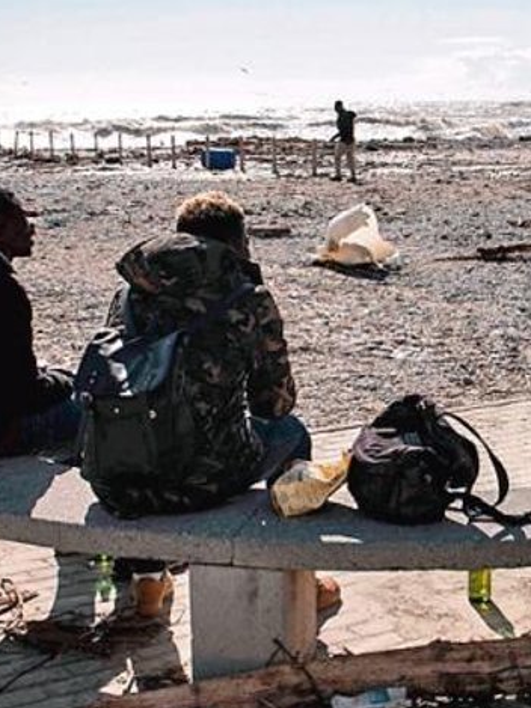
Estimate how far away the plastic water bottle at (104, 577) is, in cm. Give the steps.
Endpoints: (106, 555), (106, 600)
Actual size ≈ 18.0 cm
Size in the image = 600 - 555 = 45 px
Focal length ≈ 1380 px
Distance from the camera = focal length · actual size / size in the image = 1380 · 18.0 / 45 = 552.0 cm
